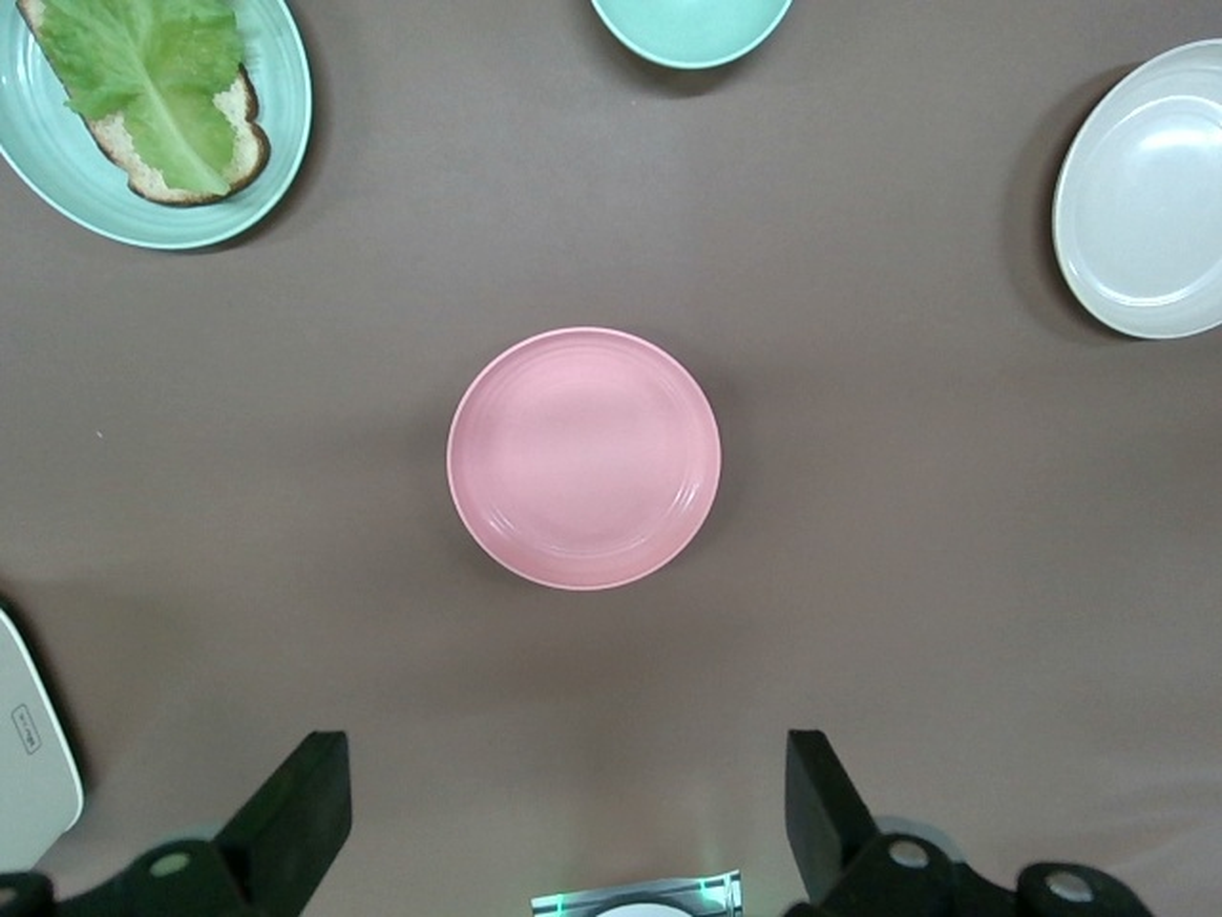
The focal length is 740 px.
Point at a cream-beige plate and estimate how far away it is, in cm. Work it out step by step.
Location: (1154, 190)
Edges: (1136, 69), (1136, 337)
Apparent size = 337 - 69 = 268 px
True size ≈ 18.0 cm
Distance from the camera = focal length · true size / apparent size = 740 · 18.0 / 268 = 49.7 cm
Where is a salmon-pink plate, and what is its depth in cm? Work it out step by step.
Location: (585, 455)
Edges: (447, 459), (720, 459)
Apparent size = 720 - 447 = 273 px
True size ≈ 19.8 cm
Distance from the camera = focal length · true size / apparent size = 740 · 19.8 / 273 = 53.7 cm
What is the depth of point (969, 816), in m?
0.680
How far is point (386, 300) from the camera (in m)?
0.517
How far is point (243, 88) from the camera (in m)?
0.461
